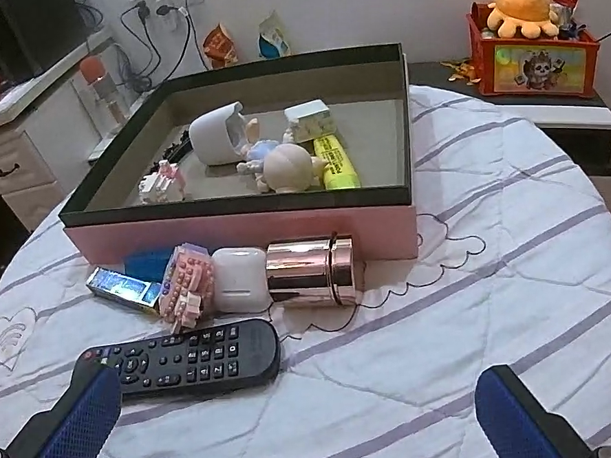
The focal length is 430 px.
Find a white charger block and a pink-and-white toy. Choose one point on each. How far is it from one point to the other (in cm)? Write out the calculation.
White charger block: pixel (240, 269), depth: about 27.2 cm
Pink-and-white toy: pixel (190, 275), depth: about 25.5 cm
Offset in the image plane: about 2.9 cm
Depth offset = 27.2 - 25.5 = 1.7 cm
Total distance = sqrt(offset in the image plane^2 + depth offset^2) = sqrt(2.9^2 + 1.7^2) = 3.4 cm
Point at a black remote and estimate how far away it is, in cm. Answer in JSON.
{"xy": [232, 355], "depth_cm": 24.4}
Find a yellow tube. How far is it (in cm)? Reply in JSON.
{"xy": [339, 176], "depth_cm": 31.9}
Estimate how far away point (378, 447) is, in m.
0.194
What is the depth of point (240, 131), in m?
0.382
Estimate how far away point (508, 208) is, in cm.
27.8
